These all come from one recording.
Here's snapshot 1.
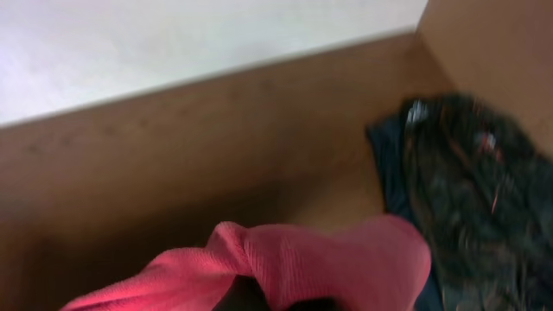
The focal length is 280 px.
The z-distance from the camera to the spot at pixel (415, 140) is 57.5 centimetres.
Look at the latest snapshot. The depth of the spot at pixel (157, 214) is 60.5 centimetres.
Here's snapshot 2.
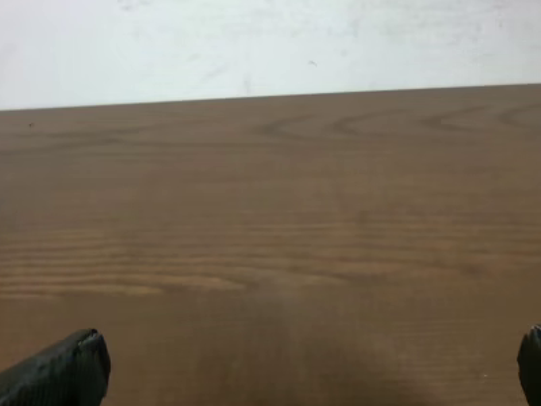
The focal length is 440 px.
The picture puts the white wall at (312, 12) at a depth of 54.4 centimetres.
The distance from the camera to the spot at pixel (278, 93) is 60.8 centimetres.
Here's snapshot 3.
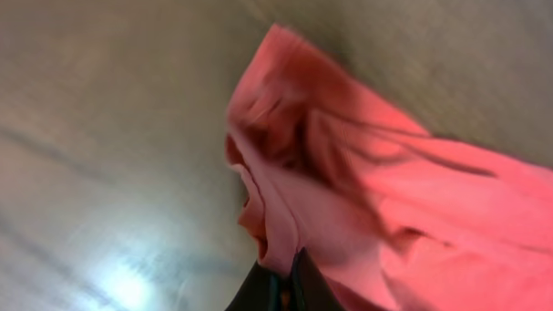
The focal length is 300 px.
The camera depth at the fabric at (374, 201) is 25.9 centimetres.
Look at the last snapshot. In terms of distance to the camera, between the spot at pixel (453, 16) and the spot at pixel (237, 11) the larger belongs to the spot at pixel (453, 16).
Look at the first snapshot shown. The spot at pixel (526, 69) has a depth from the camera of 51.3 centimetres.
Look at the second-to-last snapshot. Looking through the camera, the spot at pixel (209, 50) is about 58.0 centimetres away.
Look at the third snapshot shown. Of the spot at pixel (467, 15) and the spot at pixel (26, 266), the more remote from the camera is the spot at pixel (467, 15).
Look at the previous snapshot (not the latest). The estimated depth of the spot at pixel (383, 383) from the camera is 25.5 centimetres.
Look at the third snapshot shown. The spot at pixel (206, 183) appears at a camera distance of 23.9 centimetres.
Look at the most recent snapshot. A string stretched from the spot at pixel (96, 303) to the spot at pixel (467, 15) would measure 43.7 centimetres.
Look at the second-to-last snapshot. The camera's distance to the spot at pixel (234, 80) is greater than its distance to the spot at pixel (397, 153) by 13.8 centimetres.
